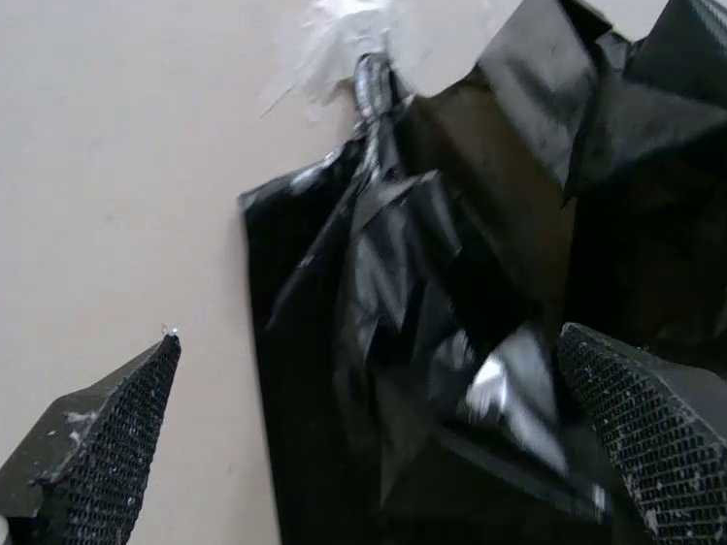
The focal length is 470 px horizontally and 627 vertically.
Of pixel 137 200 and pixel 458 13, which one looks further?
pixel 458 13

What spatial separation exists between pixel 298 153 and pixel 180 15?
122mm

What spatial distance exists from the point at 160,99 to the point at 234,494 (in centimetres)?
25.0

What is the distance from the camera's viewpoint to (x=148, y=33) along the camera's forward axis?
357mm

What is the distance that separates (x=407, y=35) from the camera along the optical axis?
436 mm

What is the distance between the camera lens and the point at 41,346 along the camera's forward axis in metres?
0.336

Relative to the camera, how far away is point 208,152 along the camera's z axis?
0.378m

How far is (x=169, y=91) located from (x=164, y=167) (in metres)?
0.044

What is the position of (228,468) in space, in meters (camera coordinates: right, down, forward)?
(-0.115, 0.126, 0.391)

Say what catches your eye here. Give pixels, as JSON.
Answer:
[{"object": "bag", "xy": [410, 359]}]

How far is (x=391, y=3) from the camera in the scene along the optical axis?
1.415 feet

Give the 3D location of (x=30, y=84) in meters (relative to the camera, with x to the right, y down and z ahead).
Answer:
(-0.241, -0.102, 0.329)

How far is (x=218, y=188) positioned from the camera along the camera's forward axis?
382mm

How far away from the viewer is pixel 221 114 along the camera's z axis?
38.2cm

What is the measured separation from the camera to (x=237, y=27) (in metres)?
0.386

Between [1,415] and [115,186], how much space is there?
0.155 metres
